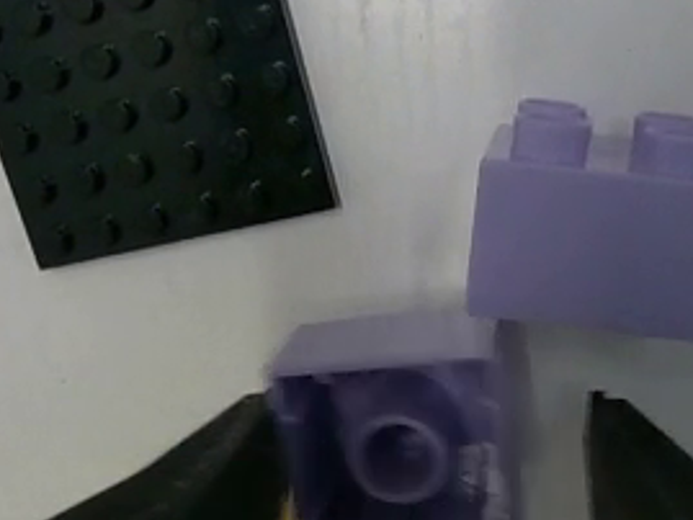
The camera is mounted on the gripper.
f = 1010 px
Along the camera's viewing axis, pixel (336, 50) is 15 centimeters out.
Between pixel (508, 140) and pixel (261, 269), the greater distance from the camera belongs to pixel (261, 269).
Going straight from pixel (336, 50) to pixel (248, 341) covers 5 centimeters.
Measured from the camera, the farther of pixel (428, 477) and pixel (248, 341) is pixel (248, 341).
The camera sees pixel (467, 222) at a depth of 15 centimeters.
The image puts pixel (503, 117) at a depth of 14 centimeters.
